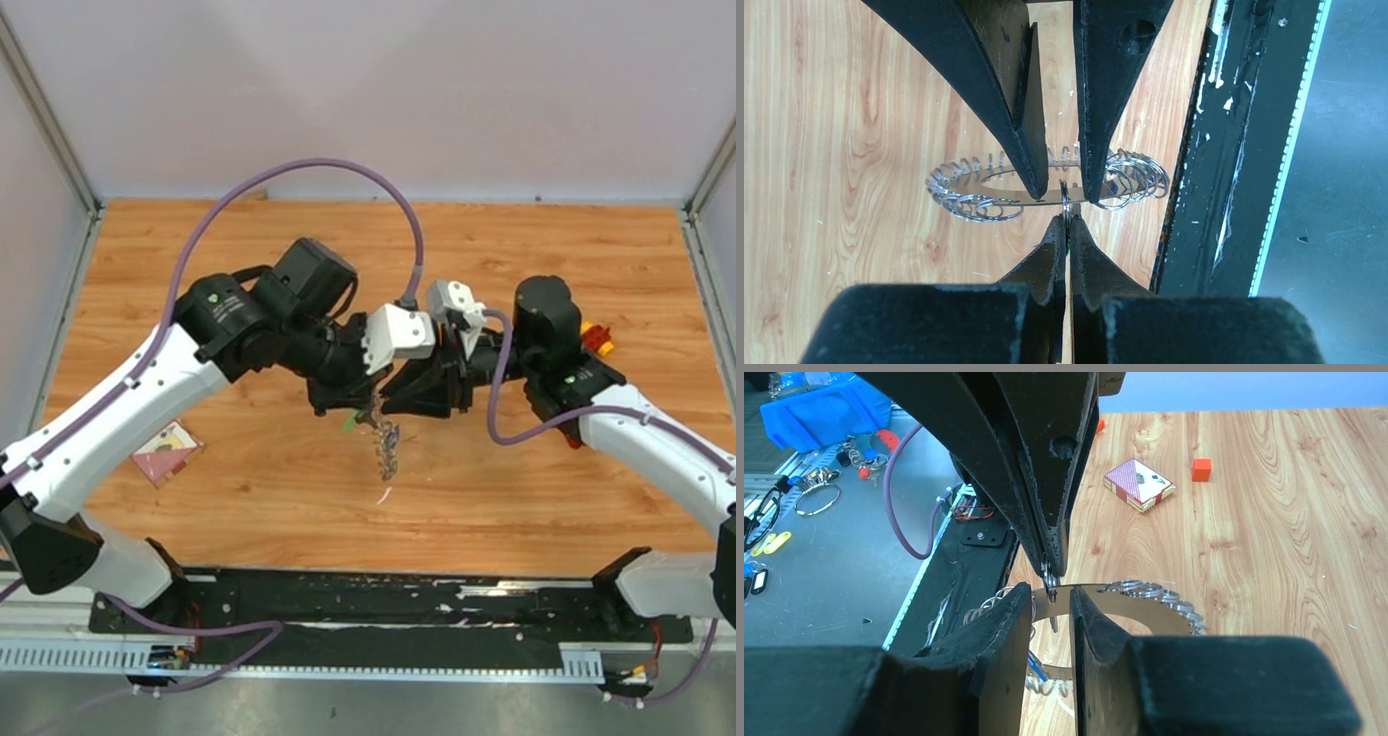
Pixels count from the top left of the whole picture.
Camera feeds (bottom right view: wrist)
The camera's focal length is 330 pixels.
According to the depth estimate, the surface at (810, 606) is 18.7 in from the camera.
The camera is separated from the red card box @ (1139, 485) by 19.7 in.
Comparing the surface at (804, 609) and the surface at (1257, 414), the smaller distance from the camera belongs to the surface at (804, 609).
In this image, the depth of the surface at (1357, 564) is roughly 15.6 in.
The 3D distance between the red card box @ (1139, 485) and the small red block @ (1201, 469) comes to 3.9 in.
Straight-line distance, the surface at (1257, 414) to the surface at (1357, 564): 13.2 in.
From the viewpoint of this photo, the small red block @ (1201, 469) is 19.7 in away.
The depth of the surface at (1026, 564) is 18.5 in.
